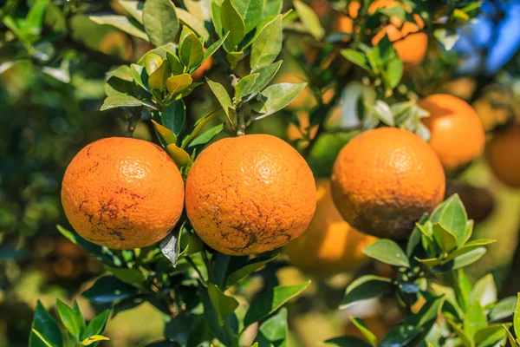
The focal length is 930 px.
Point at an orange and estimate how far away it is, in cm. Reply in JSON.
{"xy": [250, 193], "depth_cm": 48.8}
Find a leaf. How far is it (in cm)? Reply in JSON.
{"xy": [271, 301], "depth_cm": 56.9}
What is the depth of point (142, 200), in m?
0.489
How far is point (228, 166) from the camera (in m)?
0.493
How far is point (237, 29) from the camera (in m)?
0.536
